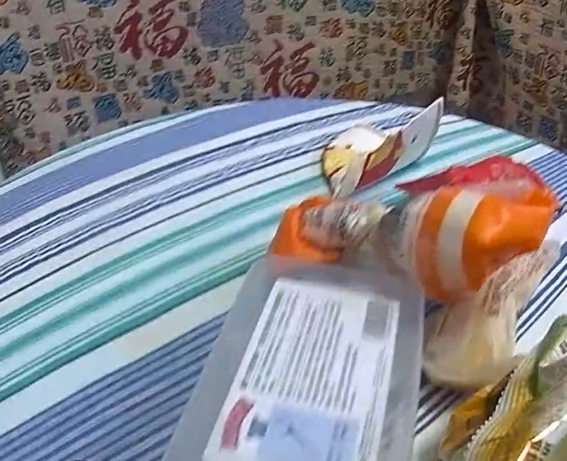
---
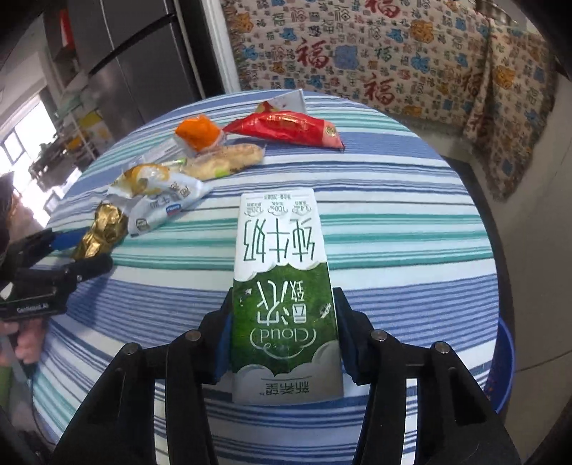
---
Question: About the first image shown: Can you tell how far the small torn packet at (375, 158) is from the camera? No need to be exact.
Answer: The small torn packet at (375, 158) lies at roughly 224 mm from the camera.

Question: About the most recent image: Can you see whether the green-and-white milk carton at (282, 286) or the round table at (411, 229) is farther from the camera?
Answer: Out of the green-and-white milk carton at (282, 286) and the round table at (411, 229), the one further from the camera is the round table.

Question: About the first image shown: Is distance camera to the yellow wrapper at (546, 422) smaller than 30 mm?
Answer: nope

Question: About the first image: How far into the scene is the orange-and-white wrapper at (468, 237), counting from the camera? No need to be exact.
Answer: The orange-and-white wrapper at (468, 237) has a depth from the camera of 116 mm.

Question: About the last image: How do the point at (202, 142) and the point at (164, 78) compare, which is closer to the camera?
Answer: Comparing how far the point at (202, 142) and the point at (164, 78) are from the camera, the nearer is the point at (202, 142).

